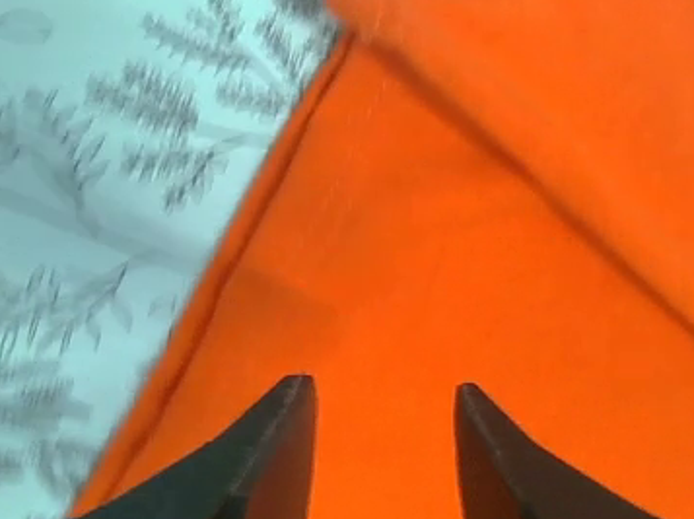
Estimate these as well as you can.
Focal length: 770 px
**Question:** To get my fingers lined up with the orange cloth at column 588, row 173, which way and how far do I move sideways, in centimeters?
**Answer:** 5.8 right

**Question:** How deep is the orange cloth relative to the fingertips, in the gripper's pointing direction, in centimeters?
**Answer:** 8.4

